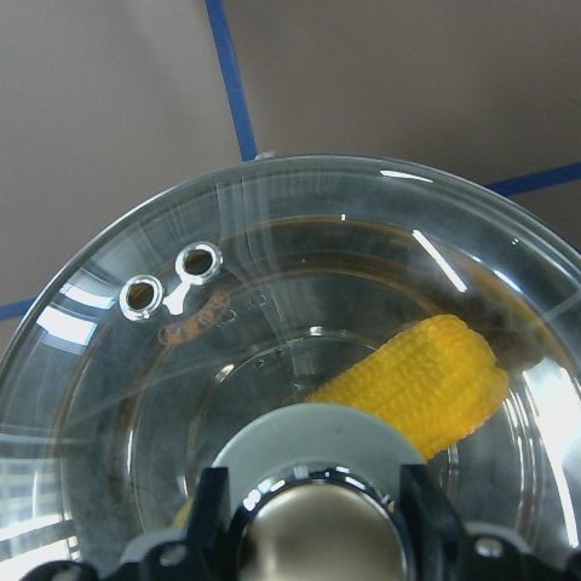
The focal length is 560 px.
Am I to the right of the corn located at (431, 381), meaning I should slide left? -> No.
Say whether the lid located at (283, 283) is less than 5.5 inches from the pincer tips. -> Yes.
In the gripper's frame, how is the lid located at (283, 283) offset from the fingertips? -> Left by 0.007 meters / up by 0.053 meters / forward by 0.092 meters.
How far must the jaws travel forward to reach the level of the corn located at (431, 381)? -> Roughly 0.065 meters.
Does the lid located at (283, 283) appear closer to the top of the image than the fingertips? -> Yes.
